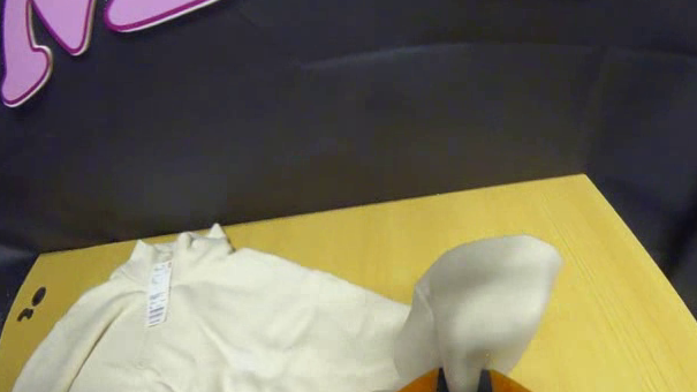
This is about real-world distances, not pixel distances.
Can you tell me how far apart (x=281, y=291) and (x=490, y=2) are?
0.384 meters

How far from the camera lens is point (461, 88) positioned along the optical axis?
347mm

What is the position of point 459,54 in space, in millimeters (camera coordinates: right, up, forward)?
(97, 154, 318)

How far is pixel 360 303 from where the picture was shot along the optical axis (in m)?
0.355

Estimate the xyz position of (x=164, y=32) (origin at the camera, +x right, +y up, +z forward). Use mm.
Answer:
(-188, 171, 289)

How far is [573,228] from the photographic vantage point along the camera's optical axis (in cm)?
35.9

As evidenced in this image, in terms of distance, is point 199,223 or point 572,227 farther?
point 199,223

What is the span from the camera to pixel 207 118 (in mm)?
373

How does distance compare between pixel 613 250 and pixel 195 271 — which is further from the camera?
pixel 195 271

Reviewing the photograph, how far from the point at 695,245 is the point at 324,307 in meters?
0.507

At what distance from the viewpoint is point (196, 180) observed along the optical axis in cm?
44.9

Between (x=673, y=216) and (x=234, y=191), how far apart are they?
60.6 centimetres

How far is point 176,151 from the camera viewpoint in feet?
1.337

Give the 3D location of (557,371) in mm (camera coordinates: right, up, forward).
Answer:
(160, -165, 233)

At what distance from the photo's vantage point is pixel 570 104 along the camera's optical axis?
348 mm

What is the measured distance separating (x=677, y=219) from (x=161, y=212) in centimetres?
74.7

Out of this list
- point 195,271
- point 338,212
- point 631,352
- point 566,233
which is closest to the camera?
point 631,352

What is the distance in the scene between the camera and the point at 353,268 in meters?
0.404

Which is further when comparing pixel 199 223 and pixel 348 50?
pixel 199 223

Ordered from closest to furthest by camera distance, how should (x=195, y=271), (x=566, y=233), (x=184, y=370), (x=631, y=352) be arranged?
(x=631, y=352), (x=184, y=370), (x=566, y=233), (x=195, y=271)

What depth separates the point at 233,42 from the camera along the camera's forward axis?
0.307 metres

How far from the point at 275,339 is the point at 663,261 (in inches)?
21.77

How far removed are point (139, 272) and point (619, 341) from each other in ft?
1.948
